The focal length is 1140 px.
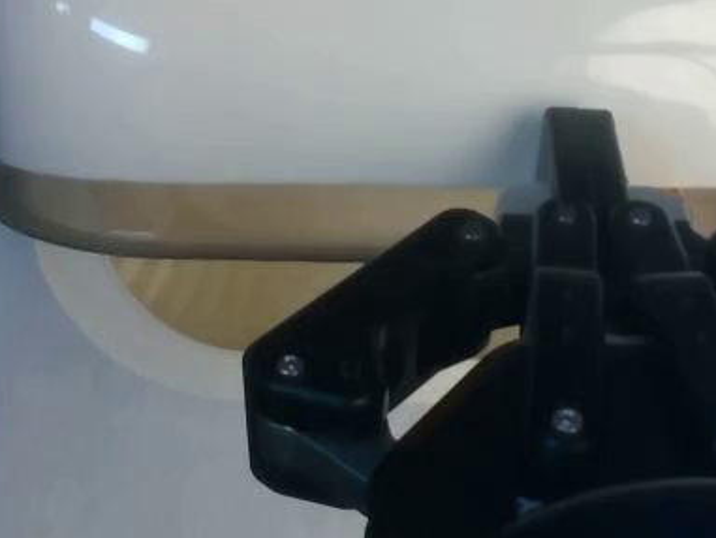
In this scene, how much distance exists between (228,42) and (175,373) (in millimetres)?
185

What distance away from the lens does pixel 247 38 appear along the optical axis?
0.885ft

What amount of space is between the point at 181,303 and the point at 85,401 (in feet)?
0.552

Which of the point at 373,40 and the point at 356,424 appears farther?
the point at 373,40

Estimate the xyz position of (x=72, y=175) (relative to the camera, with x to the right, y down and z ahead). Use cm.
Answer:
(-6.7, -2.2, 27.6)

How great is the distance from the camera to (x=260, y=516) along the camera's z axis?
1.999ft

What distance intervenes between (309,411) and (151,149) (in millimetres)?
128

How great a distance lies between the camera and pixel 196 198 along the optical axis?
27.0cm

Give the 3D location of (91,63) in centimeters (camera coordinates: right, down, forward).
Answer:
(-5.9, -4.5, 26.1)

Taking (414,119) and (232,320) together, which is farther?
(232,320)

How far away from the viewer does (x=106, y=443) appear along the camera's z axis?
597 millimetres

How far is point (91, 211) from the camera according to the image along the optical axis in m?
0.276

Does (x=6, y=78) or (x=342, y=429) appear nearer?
(x=342, y=429)

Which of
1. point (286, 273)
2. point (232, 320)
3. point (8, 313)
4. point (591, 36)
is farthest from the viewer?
point (8, 313)

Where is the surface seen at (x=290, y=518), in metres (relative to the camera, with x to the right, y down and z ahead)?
(-0.036, 0.134, 0.609)

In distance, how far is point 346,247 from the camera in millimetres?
285

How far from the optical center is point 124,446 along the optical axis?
23.53 inches

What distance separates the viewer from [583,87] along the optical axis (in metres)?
0.267

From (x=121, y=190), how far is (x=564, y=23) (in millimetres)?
109

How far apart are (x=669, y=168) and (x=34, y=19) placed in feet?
0.491

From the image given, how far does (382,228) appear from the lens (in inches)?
11.11

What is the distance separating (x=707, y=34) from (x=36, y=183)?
0.161 m

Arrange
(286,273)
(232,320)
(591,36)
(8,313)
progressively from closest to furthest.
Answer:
1. (591,36)
2. (232,320)
3. (286,273)
4. (8,313)
